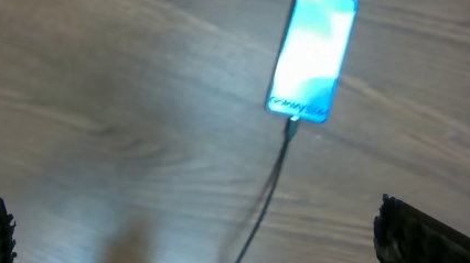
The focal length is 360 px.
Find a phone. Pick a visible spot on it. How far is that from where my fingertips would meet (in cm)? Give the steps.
Where the fingertips would meet: at (180, 219), depth ≈ 9.5 cm
Phone: at (323, 9), depth ≈ 42.6 cm
Forward = object depth - fingertip depth = 42.6 - 9.5 = 33.1 cm
Right of the fingertips ≈ 16.8 cm
Down from the fingertips ≈ -13.4 cm
Distance = √(forward² + right² + down²) = √(33.1² + 16.8² + (-13.4)²) = 39.5 cm
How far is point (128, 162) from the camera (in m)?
0.427
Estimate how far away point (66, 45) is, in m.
0.420
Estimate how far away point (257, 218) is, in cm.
43.7
